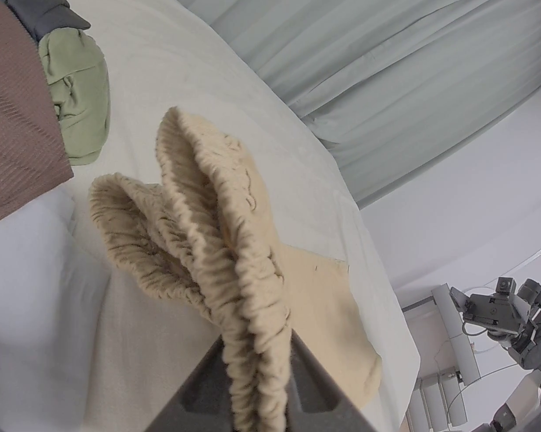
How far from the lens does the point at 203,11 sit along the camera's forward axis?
2.450 ft

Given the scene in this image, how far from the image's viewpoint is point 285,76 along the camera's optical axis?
3.734 ft

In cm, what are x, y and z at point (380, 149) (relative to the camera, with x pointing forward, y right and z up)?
(168.3, 87.8, 52.6)

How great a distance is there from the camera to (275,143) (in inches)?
23.09

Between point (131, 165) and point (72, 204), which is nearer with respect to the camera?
point (72, 204)

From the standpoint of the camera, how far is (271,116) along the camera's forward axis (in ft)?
2.38

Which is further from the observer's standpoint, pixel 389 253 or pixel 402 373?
pixel 389 253

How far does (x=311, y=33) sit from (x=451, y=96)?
1.20 metres

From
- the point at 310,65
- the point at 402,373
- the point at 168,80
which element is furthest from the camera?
the point at 310,65

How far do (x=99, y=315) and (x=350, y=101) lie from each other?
1.53 metres

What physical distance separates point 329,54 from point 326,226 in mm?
1033

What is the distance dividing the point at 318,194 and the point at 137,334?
60.9 centimetres

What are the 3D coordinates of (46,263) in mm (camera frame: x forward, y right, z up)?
(81, -110, -25)

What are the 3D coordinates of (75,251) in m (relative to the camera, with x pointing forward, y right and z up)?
(0.104, -0.112, -0.021)

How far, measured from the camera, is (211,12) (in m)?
0.76

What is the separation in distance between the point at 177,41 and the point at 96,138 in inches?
17.07

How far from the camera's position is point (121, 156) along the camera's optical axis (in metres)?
0.18

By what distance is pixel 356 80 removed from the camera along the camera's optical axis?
1.14 metres

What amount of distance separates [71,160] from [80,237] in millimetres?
62

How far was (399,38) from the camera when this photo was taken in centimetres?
94.4

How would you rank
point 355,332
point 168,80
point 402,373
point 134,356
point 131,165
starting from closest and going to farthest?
point 134,356 → point 131,165 → point 168,80 → point 355,332 → point 402,373

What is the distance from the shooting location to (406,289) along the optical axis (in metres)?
2.23

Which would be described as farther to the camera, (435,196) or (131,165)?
(435,196)
